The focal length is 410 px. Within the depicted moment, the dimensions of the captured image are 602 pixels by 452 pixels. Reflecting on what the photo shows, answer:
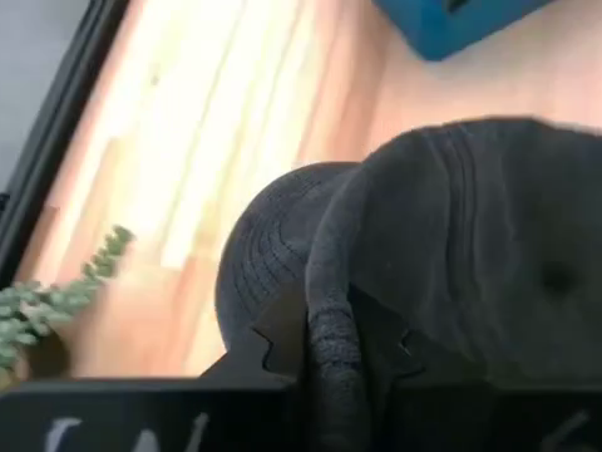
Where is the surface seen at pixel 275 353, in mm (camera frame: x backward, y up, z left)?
(-66, -21, 4)

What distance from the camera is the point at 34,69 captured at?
5.472 feet

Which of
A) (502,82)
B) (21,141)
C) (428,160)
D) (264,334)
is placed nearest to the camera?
(264,334)

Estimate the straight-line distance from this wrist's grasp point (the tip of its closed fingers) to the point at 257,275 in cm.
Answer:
4.9

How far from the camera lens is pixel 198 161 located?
34.7cm

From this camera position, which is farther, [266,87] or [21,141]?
[21,141]

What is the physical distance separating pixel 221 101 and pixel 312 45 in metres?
0.094

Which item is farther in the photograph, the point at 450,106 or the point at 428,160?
the point at 450,106

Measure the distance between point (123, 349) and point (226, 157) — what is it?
17.5 cm

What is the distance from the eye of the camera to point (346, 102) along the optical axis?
338 mm

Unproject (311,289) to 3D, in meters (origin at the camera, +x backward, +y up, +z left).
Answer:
(-0.090, -0.014, -0.002)

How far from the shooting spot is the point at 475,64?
32.6 centimetres

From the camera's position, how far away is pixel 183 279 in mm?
319

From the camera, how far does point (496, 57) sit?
0.325 metres

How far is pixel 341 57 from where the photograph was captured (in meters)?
0.351

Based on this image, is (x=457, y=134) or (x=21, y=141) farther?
(x=21, y=141)

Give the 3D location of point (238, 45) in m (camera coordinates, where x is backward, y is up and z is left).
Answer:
(-0.375, 0.167, 0.058)

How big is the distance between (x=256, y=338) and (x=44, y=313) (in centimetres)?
27.4

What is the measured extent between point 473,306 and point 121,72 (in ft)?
1.267

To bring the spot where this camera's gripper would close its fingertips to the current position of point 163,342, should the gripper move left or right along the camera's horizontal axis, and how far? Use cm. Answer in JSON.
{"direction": "left", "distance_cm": 11.2}

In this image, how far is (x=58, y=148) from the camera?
37.3cm

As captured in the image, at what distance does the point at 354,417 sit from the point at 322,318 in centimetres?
1.9

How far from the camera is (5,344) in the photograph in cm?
25.2

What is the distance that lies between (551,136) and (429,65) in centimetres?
20.8

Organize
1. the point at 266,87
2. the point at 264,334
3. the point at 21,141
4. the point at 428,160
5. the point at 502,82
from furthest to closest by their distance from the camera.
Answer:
the point at 21,141, the point at 266,87, the point at 502,82, the point at 428,160, the point at 264,334

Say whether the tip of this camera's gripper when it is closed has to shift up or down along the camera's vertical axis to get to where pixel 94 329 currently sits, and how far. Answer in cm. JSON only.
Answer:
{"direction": "down", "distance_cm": 6.4}

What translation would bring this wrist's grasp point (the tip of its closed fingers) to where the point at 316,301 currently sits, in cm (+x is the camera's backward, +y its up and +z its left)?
(2.4, 0.4, 0.2)
